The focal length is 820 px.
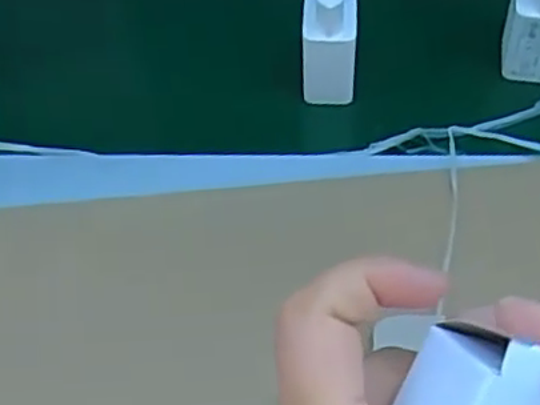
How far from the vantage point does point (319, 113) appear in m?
0.925

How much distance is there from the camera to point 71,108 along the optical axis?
34.65 inches

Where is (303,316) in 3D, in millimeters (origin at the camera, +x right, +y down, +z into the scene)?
(8, 27, 191)

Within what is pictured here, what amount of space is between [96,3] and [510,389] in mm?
781

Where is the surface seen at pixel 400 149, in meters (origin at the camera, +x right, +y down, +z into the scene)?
(0.065, -0.026, 0.406)

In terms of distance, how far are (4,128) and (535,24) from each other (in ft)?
1.930

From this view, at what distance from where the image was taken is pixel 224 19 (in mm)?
908

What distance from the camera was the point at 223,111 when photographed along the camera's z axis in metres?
0.923

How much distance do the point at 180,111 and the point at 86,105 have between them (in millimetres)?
100

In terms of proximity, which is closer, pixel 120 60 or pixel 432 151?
pixel 432 151

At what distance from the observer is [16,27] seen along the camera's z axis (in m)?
0.848

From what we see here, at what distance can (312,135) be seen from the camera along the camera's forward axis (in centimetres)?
93.3

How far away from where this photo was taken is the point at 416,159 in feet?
1.300

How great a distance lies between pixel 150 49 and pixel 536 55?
0.545 metres

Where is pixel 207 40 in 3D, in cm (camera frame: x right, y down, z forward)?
(-6.8, -17.7, 91.1)

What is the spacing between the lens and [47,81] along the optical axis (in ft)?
2.853

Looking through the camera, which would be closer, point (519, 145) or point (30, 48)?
point (519, 145)

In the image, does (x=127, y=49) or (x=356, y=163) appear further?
(x=127, y=49)

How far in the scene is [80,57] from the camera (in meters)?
0.881

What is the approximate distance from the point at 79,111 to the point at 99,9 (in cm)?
10.8
